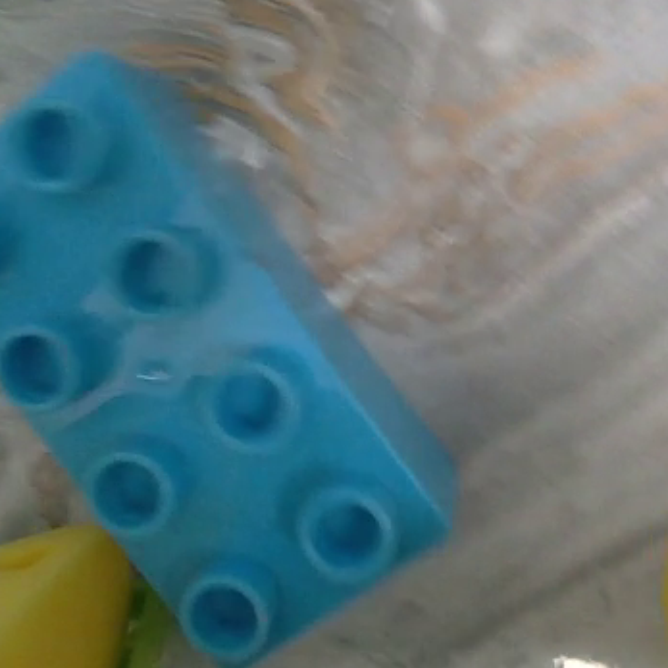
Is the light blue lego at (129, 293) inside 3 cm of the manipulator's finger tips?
No.
